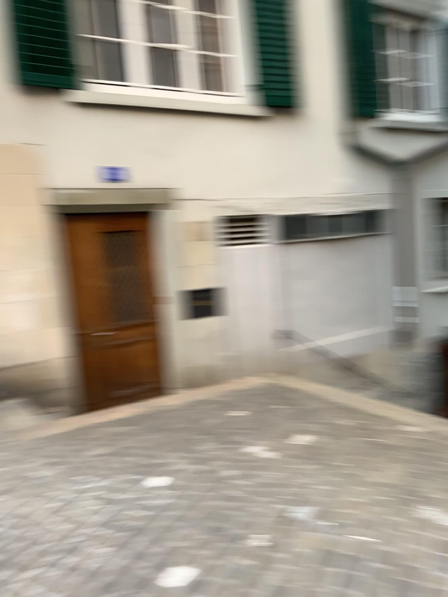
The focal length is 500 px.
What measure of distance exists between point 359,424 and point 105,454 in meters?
1.73

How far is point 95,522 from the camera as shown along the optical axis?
7.78 feet

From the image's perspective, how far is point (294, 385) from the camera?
4727 mm

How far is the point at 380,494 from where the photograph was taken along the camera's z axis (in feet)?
8.07

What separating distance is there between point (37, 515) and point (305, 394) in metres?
2.50

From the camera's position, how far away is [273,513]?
2.35m

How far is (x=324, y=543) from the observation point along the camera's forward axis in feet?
6.86

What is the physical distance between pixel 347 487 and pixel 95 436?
1.82 metres

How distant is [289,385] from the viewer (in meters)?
4.74

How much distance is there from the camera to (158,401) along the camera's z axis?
4.36 metres

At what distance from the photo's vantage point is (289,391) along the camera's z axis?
4.46 metres

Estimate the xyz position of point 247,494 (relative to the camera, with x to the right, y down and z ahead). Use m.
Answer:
(0.12, 1.03, 2.54)

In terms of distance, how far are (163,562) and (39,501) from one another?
89 centimetres

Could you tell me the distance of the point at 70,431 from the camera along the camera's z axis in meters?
3.66

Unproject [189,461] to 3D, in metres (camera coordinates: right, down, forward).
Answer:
(-0.20, 1.01, 2.97)

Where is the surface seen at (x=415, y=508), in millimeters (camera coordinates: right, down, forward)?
(897, 1010, 2326)
